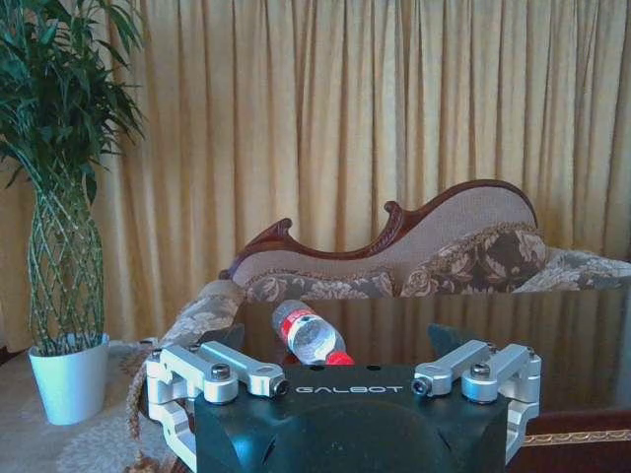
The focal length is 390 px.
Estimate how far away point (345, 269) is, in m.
1.955
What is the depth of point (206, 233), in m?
2.499
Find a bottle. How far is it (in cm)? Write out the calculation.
Position in the image: (311, 338)
Opposite edges: (295, 355), (328, 322)
Size in pixels = √((328 − 295)² + (355 − 322)²) = 47 px
True size ≈ 6.8 cm
Distance from the camera = focal length × true size ÷ size in pixels = 390 × 6.8 ÷ 47 = 56.4 cm
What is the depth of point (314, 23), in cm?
239.4
